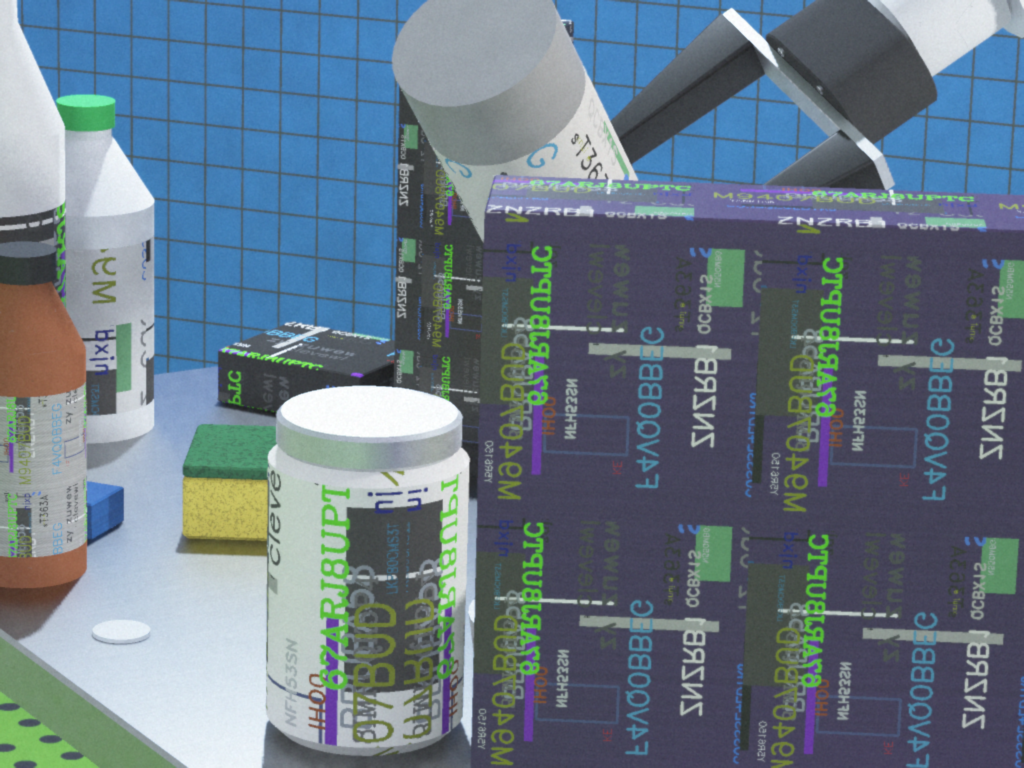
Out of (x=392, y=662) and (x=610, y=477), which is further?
(x=392, y=662)

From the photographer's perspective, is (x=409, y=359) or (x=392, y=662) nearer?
(x=392, y=662)

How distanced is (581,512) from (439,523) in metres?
0.22

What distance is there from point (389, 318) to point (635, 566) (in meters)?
3.25

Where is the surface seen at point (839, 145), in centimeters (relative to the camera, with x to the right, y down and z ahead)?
(15.0, -10.9, 169.1)

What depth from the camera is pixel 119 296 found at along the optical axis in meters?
1.90

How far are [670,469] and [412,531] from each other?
232mm

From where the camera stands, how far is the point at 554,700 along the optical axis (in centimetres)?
130.0

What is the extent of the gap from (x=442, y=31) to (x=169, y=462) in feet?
1.19

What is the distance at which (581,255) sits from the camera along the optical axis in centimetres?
125.6

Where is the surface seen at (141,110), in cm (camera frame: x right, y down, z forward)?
(-45.8, -33.8, 457.9)

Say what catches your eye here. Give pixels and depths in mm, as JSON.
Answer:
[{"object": "box", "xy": [301, 365], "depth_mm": 1966}, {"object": "jar", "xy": [366, 570], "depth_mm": 1484}]

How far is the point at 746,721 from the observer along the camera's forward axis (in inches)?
51.12

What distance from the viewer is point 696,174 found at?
170.78 inches

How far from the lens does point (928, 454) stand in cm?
126.8

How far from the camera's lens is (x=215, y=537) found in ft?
5.82

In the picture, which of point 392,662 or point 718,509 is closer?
point 718,509

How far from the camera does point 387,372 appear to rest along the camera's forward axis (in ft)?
6.47
